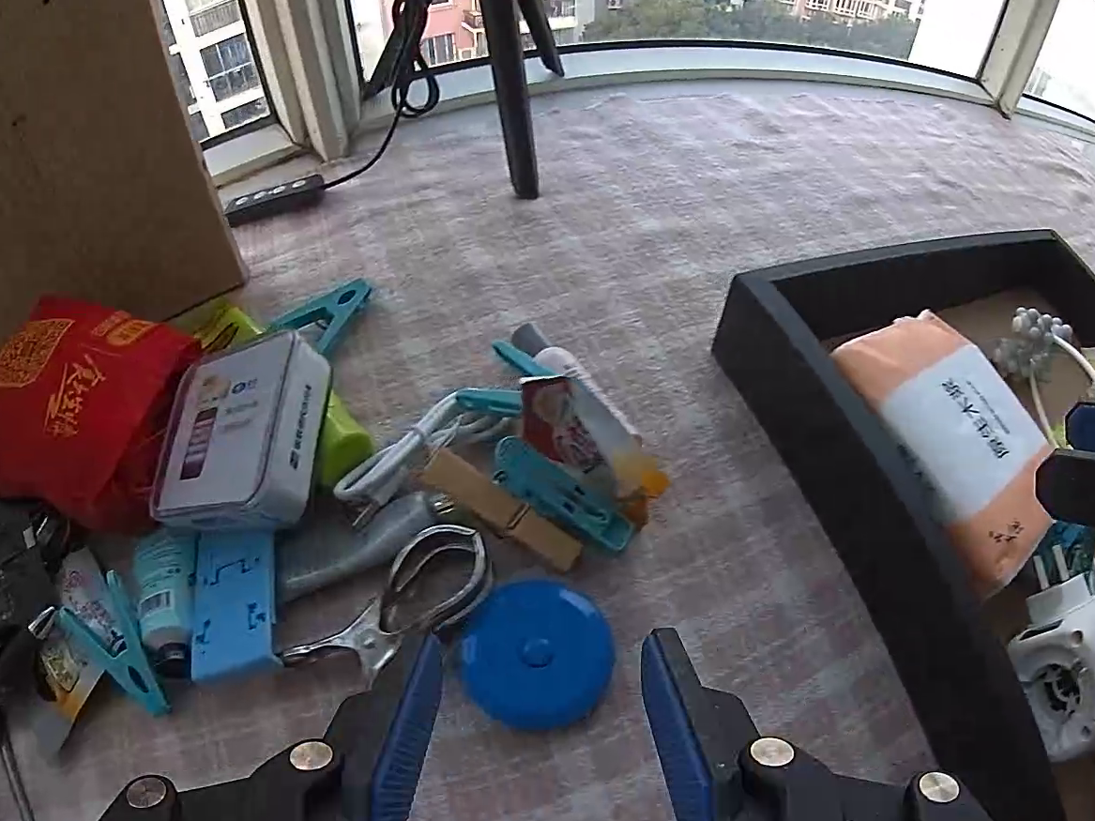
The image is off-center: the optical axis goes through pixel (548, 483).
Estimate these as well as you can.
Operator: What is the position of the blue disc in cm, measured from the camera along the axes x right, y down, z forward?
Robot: (-0.1, 4.8, 17.6)
